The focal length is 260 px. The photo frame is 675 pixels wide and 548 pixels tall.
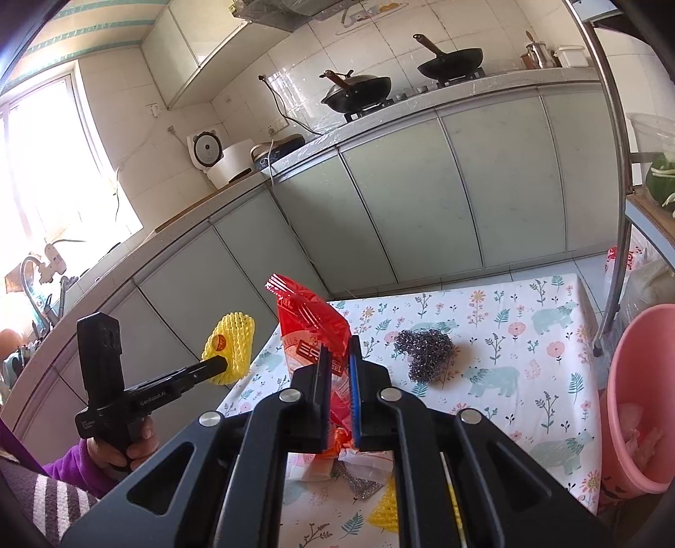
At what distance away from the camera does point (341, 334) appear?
12.4 centimetres

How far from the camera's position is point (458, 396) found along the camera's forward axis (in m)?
0.235

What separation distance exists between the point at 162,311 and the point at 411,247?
0.938 meters

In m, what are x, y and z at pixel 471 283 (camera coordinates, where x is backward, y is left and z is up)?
(-1.019, -0.572, -0.022)

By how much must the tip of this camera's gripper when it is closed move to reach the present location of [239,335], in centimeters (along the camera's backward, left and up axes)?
(-12.6, 10.6, -2.3)

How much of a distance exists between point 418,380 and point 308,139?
1.540m

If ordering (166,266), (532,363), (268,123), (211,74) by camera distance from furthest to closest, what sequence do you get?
(268,123)
(211,74)
(166,266)
(532,363)

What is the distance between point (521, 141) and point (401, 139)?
430 millimetres

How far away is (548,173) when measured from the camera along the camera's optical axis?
25.00 inches

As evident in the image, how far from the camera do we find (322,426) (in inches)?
2.76

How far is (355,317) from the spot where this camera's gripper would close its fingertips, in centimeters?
29.6

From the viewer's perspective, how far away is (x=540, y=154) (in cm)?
61.2

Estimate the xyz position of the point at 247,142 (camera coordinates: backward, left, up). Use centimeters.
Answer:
(-122.1, 50.0, 74.5)

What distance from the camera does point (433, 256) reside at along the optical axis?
1.029 m

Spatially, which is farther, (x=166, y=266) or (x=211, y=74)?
(x=211, y=74)

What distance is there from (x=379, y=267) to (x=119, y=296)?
1.012 meters

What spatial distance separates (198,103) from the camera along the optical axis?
1.318 meters

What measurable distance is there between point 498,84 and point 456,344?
2.685ft

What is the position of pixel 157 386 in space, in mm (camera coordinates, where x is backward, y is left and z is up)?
(-166, 152, -91)

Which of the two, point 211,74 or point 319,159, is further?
point 211,74

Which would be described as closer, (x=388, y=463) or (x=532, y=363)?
(x=388, y=463)

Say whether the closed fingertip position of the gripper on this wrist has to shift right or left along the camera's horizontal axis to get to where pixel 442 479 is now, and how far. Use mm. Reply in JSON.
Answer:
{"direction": "right", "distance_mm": 22}

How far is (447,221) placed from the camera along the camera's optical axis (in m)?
0.911

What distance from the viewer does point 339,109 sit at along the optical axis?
0.988 metres

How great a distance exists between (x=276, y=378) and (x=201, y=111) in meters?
1.843

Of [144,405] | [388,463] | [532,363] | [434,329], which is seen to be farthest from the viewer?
[434,329]

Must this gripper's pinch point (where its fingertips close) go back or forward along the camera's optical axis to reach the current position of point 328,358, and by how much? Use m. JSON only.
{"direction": "back", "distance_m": 0.024}
